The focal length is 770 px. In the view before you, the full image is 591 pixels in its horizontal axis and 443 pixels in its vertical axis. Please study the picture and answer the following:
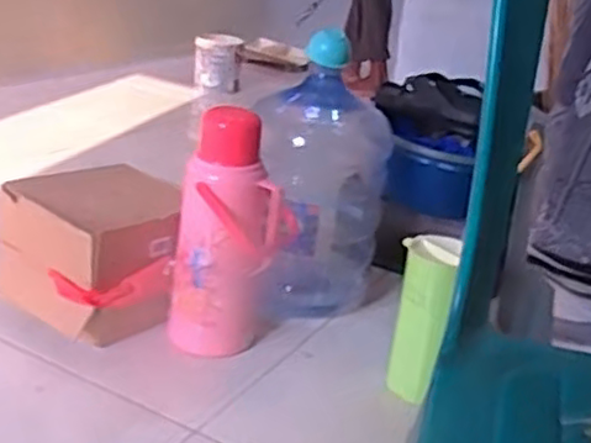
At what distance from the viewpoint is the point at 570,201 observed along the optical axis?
539 mm

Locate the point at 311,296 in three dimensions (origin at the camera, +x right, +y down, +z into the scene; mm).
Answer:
(27, 128, 1310)

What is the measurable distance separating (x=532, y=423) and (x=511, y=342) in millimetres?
91

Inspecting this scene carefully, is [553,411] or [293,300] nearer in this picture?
[553,411]

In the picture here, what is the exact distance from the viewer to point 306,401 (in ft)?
3.667

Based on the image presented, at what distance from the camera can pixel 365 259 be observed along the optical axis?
1.328m

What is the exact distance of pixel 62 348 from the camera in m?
1.136

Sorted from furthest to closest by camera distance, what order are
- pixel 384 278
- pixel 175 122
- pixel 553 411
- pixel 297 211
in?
1. pixel 175 122
2. pixel 384 278
3. pixel 297 211
4. pixel 553 411

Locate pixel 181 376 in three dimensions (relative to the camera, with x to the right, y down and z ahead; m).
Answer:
(-0.167, 0.229, 1.146)

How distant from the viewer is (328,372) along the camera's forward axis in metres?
1.188

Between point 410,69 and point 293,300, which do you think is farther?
point 410,69

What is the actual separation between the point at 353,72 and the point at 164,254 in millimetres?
1792

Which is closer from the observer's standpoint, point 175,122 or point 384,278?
point 384,278

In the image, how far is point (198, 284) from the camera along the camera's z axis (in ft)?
3.831

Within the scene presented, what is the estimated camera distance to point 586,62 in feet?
1.714

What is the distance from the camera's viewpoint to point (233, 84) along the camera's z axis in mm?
2638

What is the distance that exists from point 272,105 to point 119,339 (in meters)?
0.447

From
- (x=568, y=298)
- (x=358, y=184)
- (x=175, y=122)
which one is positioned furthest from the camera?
(x=175, y=122)

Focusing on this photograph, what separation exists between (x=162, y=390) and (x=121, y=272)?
0.598 feet

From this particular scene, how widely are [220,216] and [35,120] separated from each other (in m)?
1.115

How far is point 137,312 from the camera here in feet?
4.000

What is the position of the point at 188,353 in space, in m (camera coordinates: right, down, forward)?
(-0.165, 0.203, 1.193)

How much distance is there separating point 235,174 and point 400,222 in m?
0.416
